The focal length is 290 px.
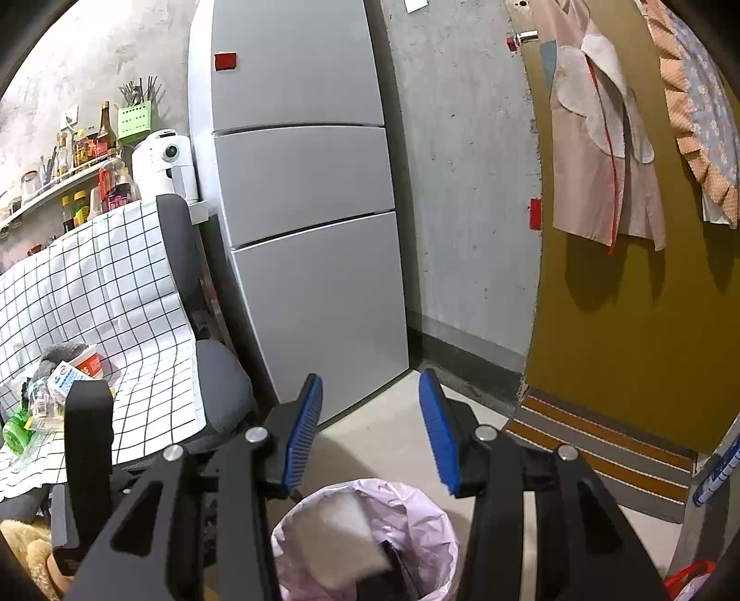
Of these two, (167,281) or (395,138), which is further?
(395,138)

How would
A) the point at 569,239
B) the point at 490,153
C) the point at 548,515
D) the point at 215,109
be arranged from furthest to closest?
the point at 490,153 → the point at 569,239 → the point at 215,109 → the point at 548,515

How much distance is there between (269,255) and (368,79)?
1.927ft

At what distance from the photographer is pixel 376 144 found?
70.8cm

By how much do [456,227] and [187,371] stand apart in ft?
2.50

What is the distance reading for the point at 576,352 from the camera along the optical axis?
1.916ft

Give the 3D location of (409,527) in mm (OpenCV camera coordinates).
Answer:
(62, 331, 344)

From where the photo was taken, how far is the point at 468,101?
0.57 m

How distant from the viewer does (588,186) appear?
358 millimetres

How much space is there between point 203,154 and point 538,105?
84.1cm

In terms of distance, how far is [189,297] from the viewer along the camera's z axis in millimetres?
539

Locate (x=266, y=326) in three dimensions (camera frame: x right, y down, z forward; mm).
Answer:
(-245, 35, 651)

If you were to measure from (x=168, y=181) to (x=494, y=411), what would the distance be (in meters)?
1.25

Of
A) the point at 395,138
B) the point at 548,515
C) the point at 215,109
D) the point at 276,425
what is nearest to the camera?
the point at 548,515

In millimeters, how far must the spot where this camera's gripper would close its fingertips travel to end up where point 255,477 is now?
77

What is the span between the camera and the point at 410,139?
2.524 feet

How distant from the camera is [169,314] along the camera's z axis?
0.51 m

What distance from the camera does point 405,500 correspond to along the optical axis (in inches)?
13.95

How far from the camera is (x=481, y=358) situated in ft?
2.90

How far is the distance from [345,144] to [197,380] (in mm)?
640

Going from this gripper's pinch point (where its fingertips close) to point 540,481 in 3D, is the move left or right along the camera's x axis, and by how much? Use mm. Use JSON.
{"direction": "right", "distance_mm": 46}

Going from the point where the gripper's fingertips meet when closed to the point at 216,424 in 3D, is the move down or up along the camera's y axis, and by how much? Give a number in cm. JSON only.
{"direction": "down", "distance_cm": 9.8}

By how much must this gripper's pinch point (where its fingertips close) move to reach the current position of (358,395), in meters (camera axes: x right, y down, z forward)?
(-0.036, 0.243, 0.792)

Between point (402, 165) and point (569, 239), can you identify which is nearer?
point (569, 239)

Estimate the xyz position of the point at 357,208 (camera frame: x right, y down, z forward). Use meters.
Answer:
(-0.031, -0.278, 0.733)

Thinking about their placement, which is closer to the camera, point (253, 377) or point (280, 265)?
point (280, 265)

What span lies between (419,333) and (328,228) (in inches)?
22.27
